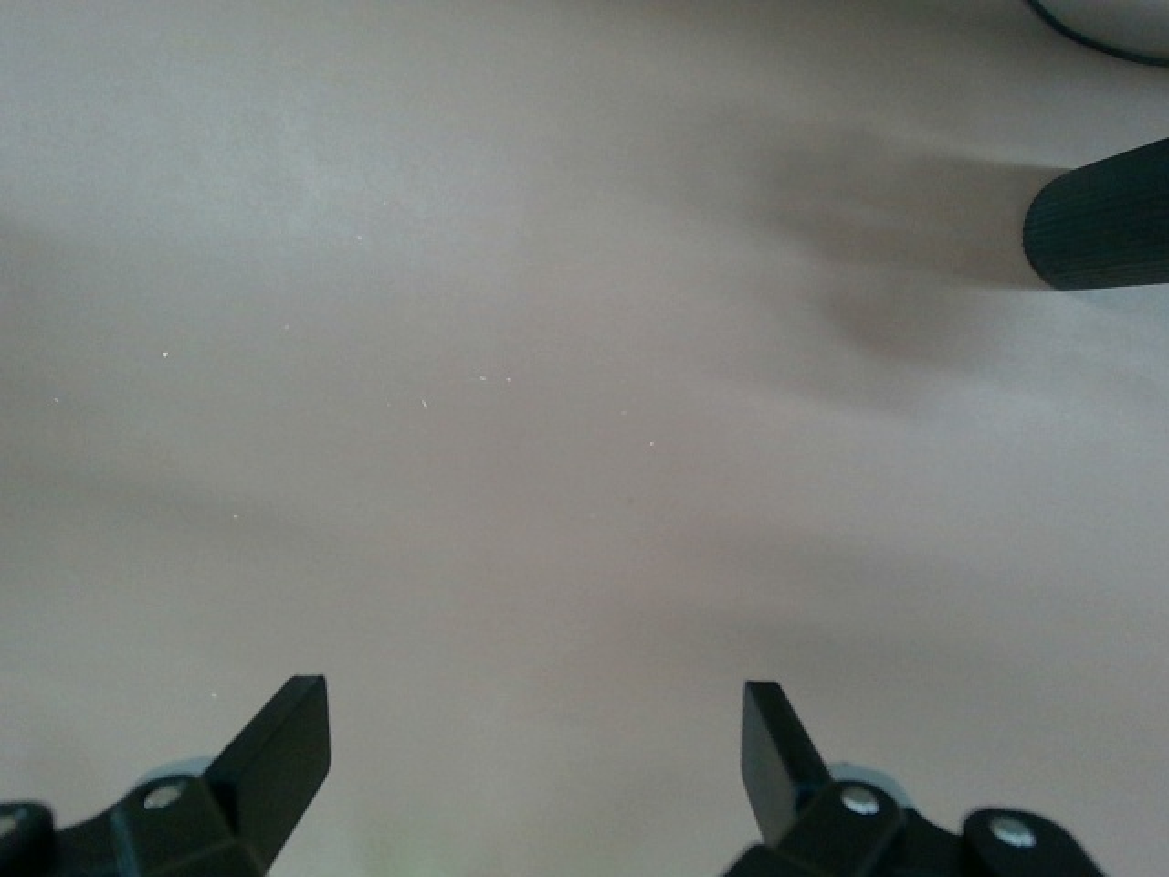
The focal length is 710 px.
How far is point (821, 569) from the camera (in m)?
0.614
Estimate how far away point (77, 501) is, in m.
0.602
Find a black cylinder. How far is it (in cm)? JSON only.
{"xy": [1098, 220], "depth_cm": 46.1}
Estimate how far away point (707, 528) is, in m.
0.608
